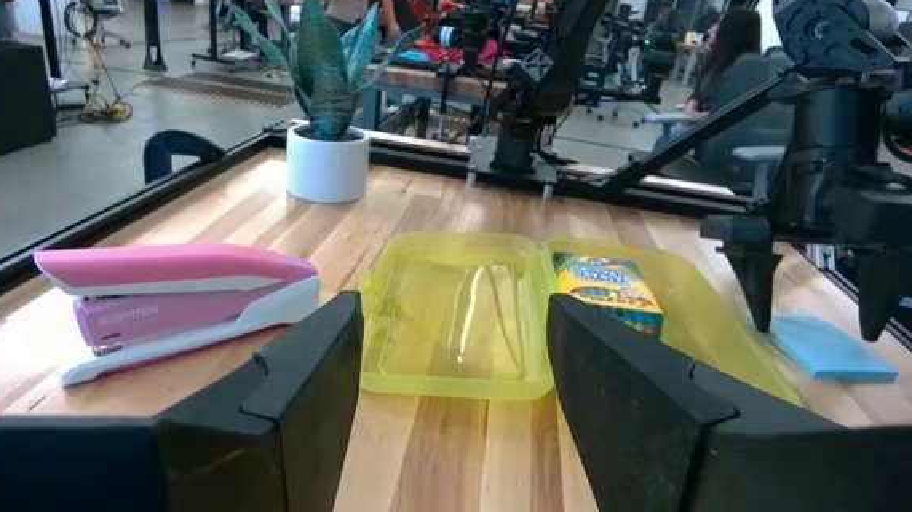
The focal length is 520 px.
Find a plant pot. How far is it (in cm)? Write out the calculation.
Location: (326, 163)
Opposite edges: (287, 162), (367, 166)
Size in pixels = √((367 - 287)² + (166 - 162)²) = 80 px
Actual size ≈ 9.2 cm
Distance from the camera = focal length · actual size / size in pixels = 520 · 9.2 / 80 = 59.8 cm
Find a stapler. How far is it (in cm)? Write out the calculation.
Location: (170, 297)
Opposite edges: (76, 313), (305, 261)
Size in pixels = √((305 - 76)² + (313 - 261)²) = 235 px
Actual size ≈ 14.3 cm
Distance from the camera = focal length · actual size / size in pixels = 520 · 14.3 / 235 = 31.6 cm
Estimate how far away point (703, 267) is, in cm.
55.6
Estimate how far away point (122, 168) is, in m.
2.800
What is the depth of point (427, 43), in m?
1.896
